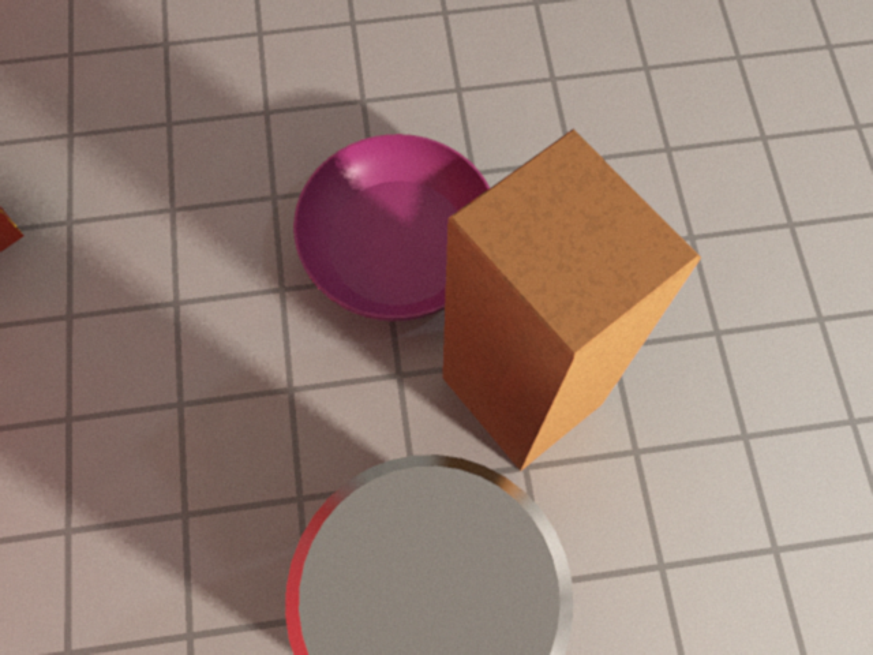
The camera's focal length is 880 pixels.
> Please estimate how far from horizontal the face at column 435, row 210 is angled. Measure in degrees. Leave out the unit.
0
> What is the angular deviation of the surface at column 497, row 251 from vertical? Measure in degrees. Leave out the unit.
90
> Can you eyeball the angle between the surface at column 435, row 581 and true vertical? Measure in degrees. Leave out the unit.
90
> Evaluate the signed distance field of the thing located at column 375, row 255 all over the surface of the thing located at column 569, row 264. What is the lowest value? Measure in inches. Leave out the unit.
0.7
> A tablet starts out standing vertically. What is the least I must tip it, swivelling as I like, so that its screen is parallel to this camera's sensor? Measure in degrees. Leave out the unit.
70
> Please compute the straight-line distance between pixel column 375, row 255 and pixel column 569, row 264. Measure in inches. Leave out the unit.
6.5
